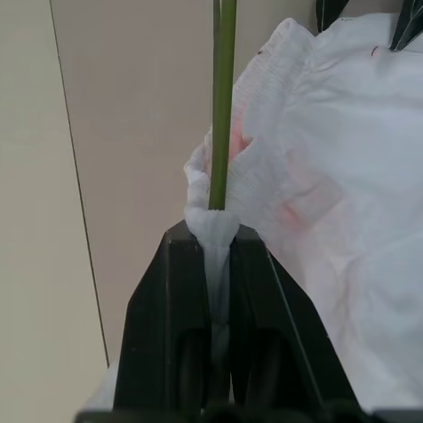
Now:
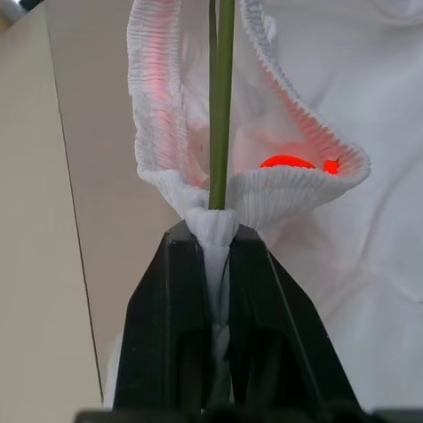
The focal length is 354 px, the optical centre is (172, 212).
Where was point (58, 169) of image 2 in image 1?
[51, 80]
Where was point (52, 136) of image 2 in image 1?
[45, 44]
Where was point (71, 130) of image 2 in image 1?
[66, 38]
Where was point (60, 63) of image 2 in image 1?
out of view
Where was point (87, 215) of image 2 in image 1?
[82, 129]
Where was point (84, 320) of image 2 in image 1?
[77, 231]
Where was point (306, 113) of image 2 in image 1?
moved
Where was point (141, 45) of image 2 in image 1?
out of view
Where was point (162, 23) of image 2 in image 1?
out of view
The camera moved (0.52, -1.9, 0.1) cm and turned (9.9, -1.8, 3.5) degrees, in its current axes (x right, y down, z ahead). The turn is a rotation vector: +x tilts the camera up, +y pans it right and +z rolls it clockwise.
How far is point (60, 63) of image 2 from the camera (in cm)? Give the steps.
In image 1: out of view, so can't triangulate
Depth by eye ~ 51.0 cm
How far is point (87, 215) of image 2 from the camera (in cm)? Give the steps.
In image 1: (82, 129)
Lens distortion: small
Corrected for the turn = (82, 129) rotated by (-9.9, 1.8, -3.5) degrees = (93, 197)
Shift in y = 197 - 215 = -18 px
Pixels from centre = 197 - 212 = -15 px
Depth = (focal length * move down - pixels from centre * move ahead) / shift = (354 * (-1.9) - (-15) * 0.1) / (-18) = (-672.6 - (-1.5)) / (-18) = -671.1 / (-18) = 37.3 cm
